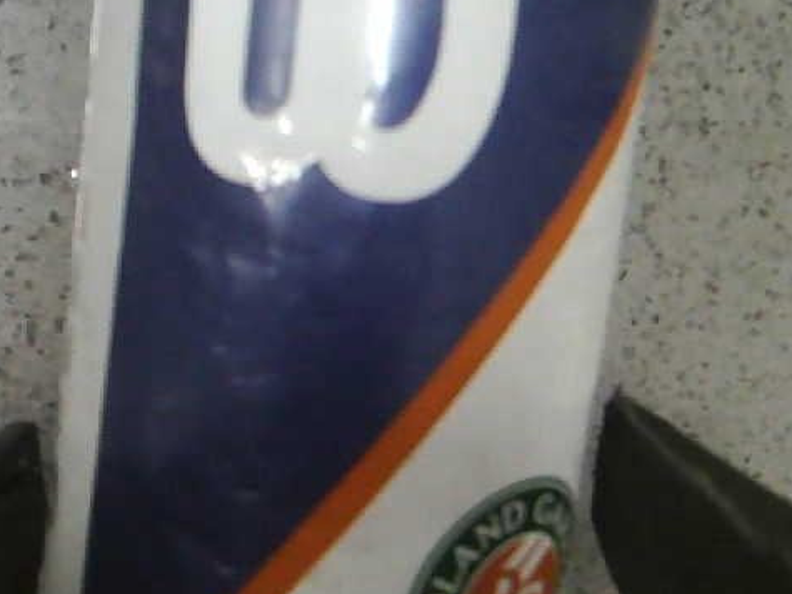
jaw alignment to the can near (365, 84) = right 0 centimeters and up 6 centimeters
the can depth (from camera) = 7 centimeters
